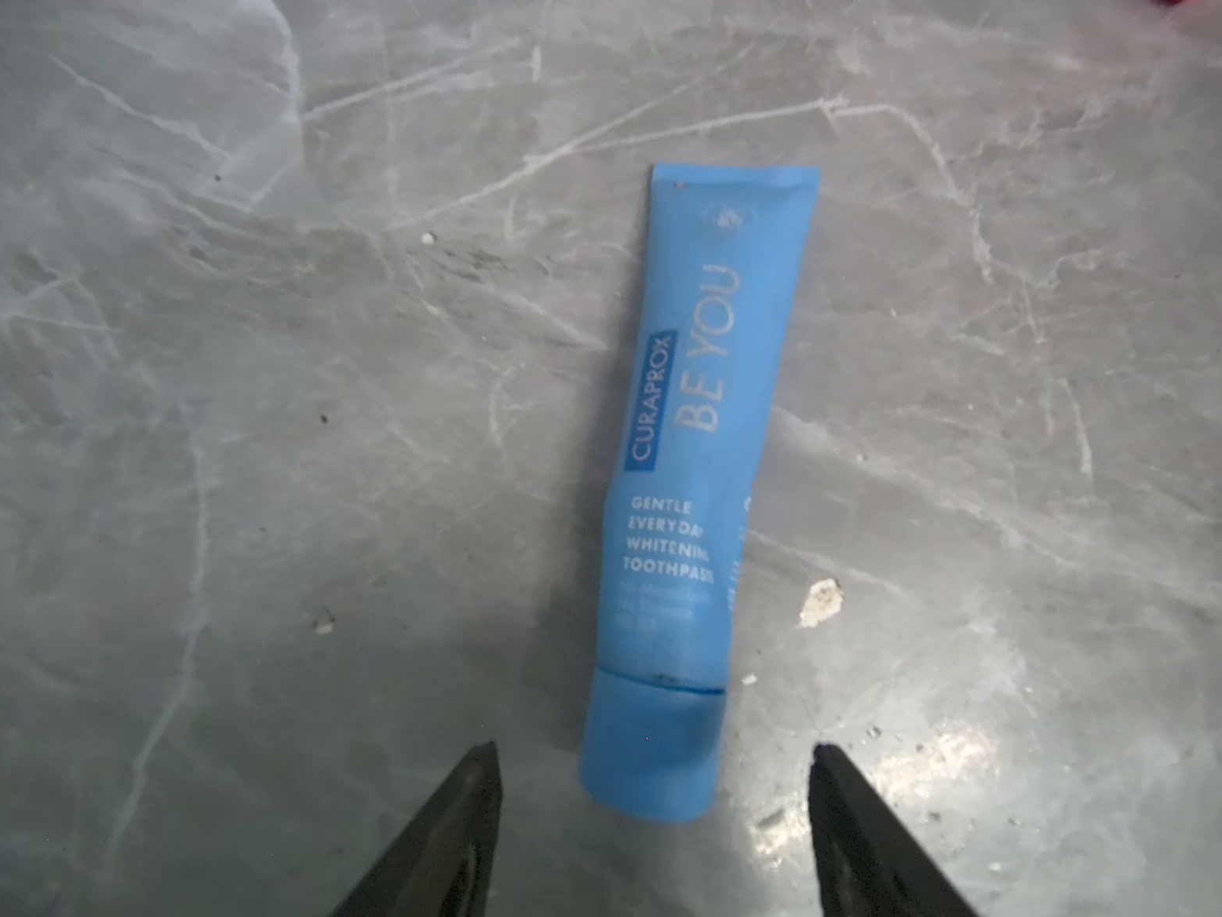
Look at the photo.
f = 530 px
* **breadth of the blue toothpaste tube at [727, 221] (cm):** 3
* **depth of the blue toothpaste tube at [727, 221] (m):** 0.14
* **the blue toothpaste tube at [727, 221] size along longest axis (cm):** 15
